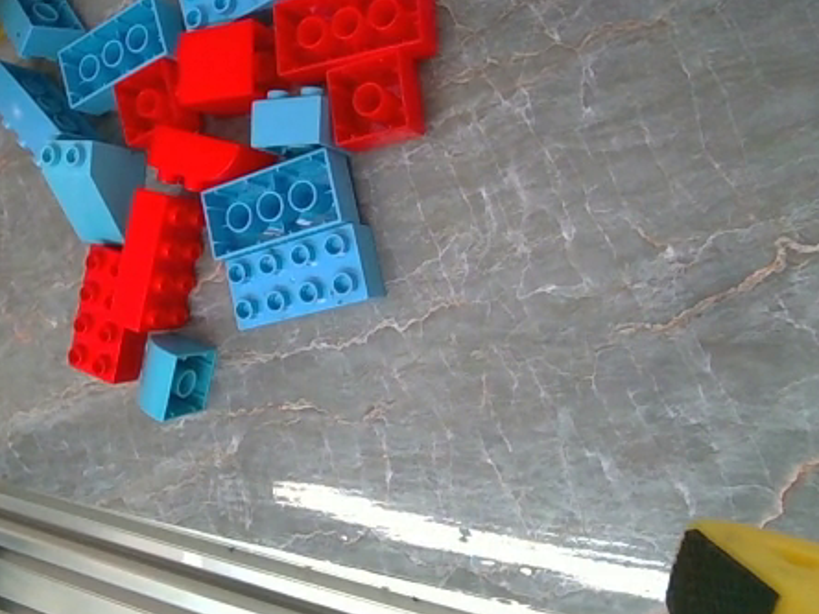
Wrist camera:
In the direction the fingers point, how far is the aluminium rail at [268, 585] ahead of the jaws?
17 cm
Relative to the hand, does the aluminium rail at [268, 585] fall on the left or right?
left
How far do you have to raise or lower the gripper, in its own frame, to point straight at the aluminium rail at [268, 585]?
20 cm down
